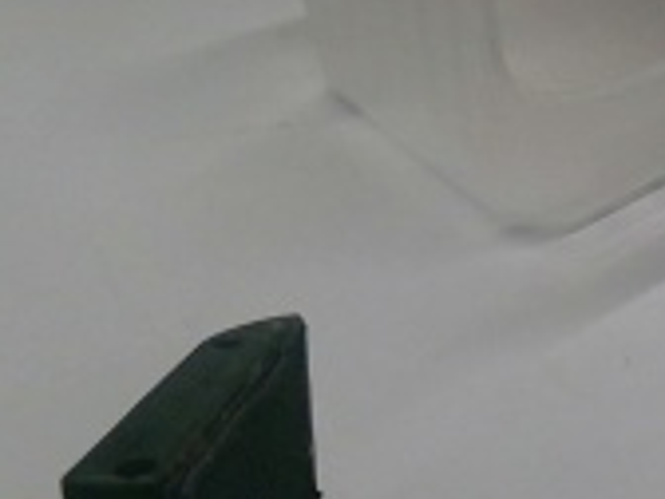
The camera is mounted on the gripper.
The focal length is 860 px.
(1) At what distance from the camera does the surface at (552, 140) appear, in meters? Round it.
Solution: 0.22 meters
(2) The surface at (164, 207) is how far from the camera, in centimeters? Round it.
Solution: 28 centimeters
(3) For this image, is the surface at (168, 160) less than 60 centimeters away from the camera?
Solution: Yes
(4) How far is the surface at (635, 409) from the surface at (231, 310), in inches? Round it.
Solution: 4 inches
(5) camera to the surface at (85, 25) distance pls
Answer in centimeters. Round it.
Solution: 39 centimeters
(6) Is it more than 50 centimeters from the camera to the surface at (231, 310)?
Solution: No
